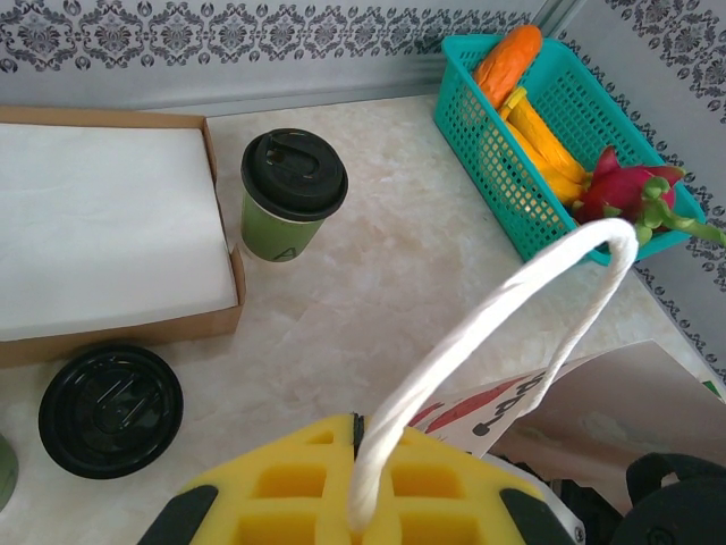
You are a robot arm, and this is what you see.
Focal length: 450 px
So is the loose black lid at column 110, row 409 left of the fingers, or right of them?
left
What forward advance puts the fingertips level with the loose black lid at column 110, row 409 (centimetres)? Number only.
17.3
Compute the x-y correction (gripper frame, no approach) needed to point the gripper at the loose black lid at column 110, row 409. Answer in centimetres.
17.8 to the left, 15.3 down
